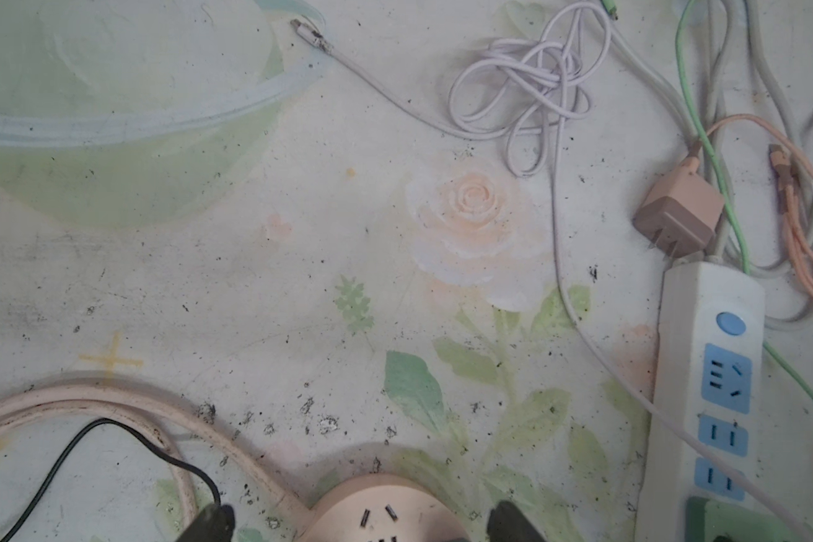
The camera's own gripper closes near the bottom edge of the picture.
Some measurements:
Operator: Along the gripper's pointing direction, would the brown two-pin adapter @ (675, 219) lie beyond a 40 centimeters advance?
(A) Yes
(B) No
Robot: B
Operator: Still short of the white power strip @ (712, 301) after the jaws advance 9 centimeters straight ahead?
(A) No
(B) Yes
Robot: B
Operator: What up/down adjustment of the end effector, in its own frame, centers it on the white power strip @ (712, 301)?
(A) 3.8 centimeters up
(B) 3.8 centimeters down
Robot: B
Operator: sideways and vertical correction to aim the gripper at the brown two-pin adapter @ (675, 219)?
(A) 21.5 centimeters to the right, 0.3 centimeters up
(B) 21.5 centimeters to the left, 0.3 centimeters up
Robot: A
